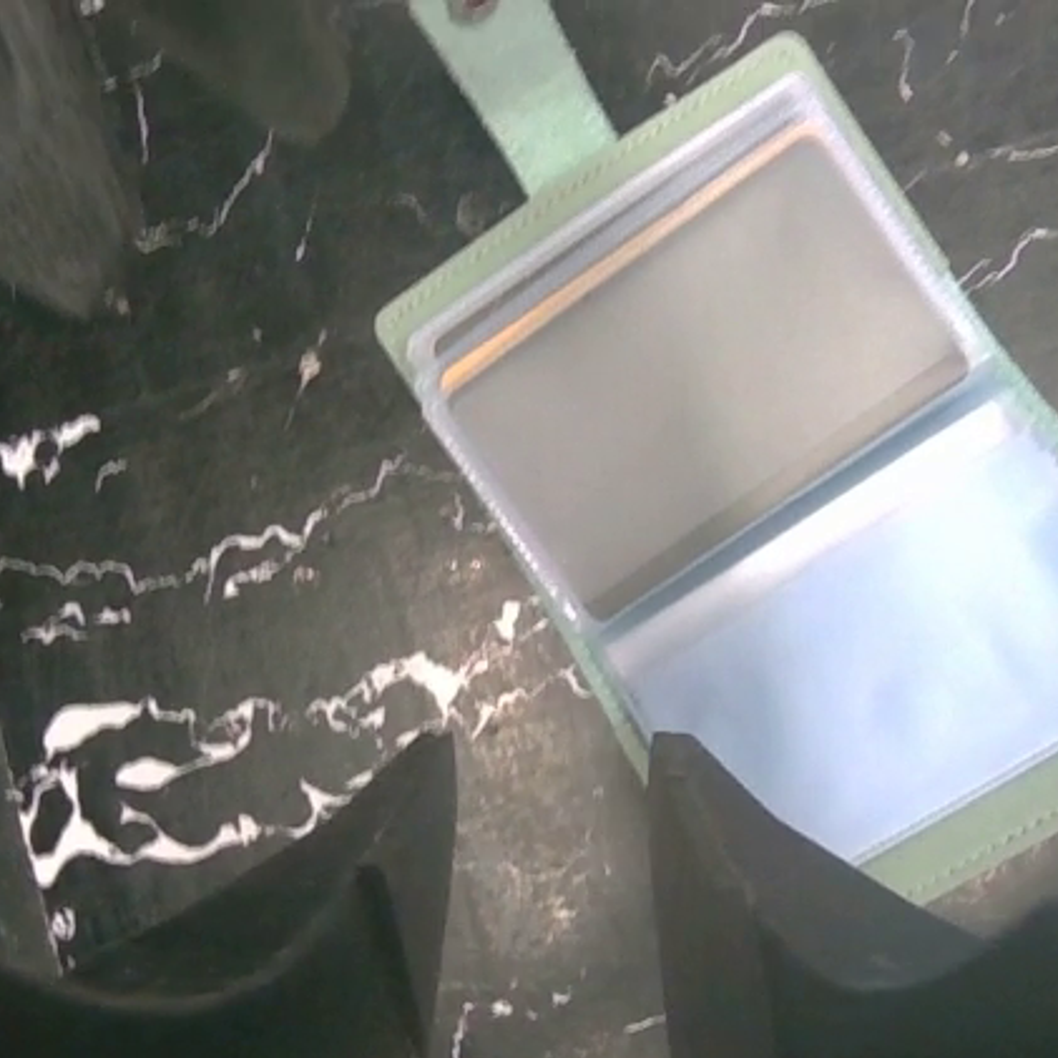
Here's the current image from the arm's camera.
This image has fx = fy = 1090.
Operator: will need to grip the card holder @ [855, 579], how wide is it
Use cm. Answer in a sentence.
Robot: From the image, the width of the card holder @ [855, 579] is estimated at 10.2 centimeters.
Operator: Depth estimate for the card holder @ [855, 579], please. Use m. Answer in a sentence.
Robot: The camera sees the card holder @ [855, 579] at a depth of 0.207 meters.
